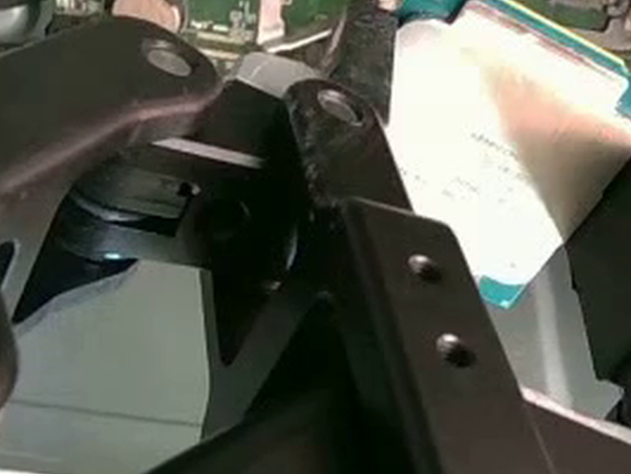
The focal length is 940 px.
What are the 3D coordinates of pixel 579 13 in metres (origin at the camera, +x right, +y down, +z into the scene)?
(0.081, -0.069, 0.276)

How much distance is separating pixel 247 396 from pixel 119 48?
41 mm

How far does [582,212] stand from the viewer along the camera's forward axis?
14.9 cm

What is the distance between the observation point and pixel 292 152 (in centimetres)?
10.9

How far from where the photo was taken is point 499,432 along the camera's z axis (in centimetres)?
7.3

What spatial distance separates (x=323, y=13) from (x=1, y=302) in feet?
0.748

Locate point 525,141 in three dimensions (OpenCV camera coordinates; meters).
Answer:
(0.032, -0.015, 0.142)

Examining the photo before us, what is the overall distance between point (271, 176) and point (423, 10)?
4.1 centimetres

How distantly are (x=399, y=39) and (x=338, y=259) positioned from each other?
0.055 metres

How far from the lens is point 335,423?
78mm

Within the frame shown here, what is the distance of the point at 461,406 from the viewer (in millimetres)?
74

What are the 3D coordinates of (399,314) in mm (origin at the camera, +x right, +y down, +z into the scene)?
(7, 7, 81)

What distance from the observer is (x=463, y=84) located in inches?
5.40

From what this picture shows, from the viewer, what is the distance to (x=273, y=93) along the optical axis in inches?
4.79

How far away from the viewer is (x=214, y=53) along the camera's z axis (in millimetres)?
299

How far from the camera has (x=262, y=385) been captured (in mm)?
101
